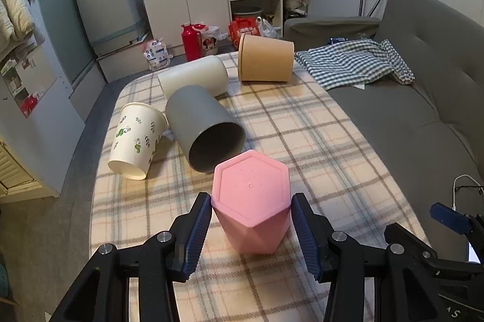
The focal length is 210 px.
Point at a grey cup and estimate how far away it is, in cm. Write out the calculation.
Location: (216, 145)
Edges: (178, 142), (225, 110)
Size in pixels = √((225 − 178)² + (142 − 110)²) = 57 px
Physical size ≈ 6.3 cm
Depth = focal length × physical size ÷ size in pixels = 210 × 6.3 ÷ 57 = 23.2 cm
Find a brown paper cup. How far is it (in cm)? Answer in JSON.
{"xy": [264, 60], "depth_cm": 30.6}
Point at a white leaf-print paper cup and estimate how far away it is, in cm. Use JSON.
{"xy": [142, 124], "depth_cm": 22.4}
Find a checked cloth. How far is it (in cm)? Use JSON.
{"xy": [246, 301], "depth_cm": 14.7}
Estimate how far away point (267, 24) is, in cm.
147.5
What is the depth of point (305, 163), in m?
0.243
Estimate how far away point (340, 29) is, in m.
0.842
